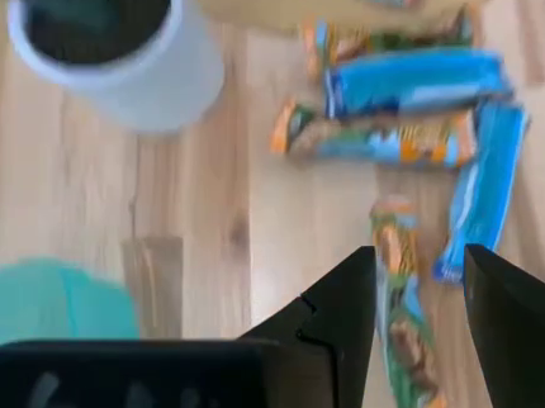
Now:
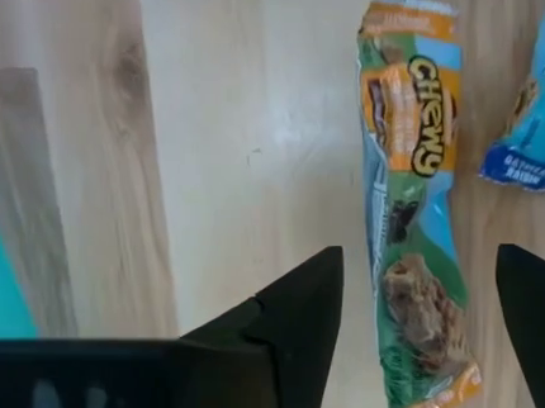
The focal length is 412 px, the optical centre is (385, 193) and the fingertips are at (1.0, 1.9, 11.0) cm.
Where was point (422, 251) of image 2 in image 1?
[408, 314]
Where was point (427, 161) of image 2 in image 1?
[406, 269]
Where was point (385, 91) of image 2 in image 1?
[385, 237]
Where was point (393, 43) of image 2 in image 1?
[386, 217]
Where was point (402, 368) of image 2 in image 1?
[403, 383]
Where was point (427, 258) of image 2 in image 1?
[411, 318]
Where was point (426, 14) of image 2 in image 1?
[399, 204]
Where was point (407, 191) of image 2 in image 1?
[398, 284]
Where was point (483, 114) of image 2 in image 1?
[429, 251]
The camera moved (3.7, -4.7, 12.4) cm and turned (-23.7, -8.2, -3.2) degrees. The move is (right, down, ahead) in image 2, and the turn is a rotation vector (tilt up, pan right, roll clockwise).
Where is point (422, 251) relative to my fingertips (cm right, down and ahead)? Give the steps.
In image 1: (408, 314)
Lens distortion: small
Without the rotation = (408, 314) rotated by (23.7, 8.2, 3.2) degrees = (465, 143)
Disparity in y = 143 - 251 = -108 px
Pixels from centre = 143 - 193 = -50 px
Depth = (focal length * move down - pixels from centre * move ahead) / disparity = (412 * (-4.7) - (-50) * 12.4) / (-108) = (-1936.4 - (-620)) / (-108) = -1316.4 / (-108) = 12.2 cm
Right of the camera = (x - centre x) * depth / focal length = (422 - 385) * 12.2 / 412 = 1.1 cm
Down from the camera = (y - centre y) * depth / focal length = (251 - 193) * 12.2 / 412 = 1.7 cm
Offset = (right, down, depth) - fingertips = (1.1, 1.7, 12.2) - (1.0, 1.9, 11.0) = (0.1, -0.2, 1.2) cm
Between the fingers? maybe
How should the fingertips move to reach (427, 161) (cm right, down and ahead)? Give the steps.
In image 1: (406, 269)
Lens distortion: small
Without the rotation = (406, 269) rotated by (23.7, 8.2, 3.2) degrees = (468, 98)
Disparity in y = 98 - 161 = -63 px
Pixels from centre = 98 - 193 = -95 px
Depth = (focal length * move down - pixels from centre * move ahead) / disparity = (412 * (-4.7) - (-95) * 12.4) / (-63) = (-1936.4 - (-1178)) / (-63) = -758.4 / (-63) = 12.0 cm
Right of the camera = (x - centre x) * depth / focal length = (427 - 385) * 12.0 / 412 = 1.2 cm
Down from the camera = (y - centre y) * depth / focal length = (161 - 193) * 12.0 / 412 = -0.9 cm
Offset = (right, down, depth) - fingertips = (1.2, -0.9, 12.0) - (1.0, 1.9, 11.0) = (0.2, -2.8, 1.0) cm
Between the fingers? no
